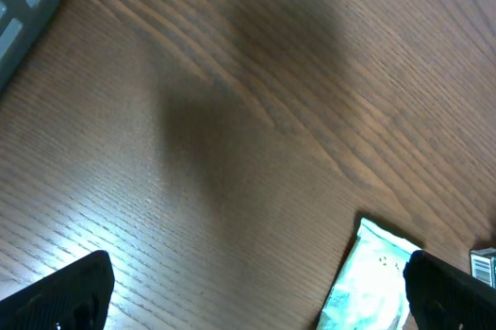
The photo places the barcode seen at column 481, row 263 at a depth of 30 cm.
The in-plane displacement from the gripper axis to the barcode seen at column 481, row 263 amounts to 22 cm to the right and 15 cm down.
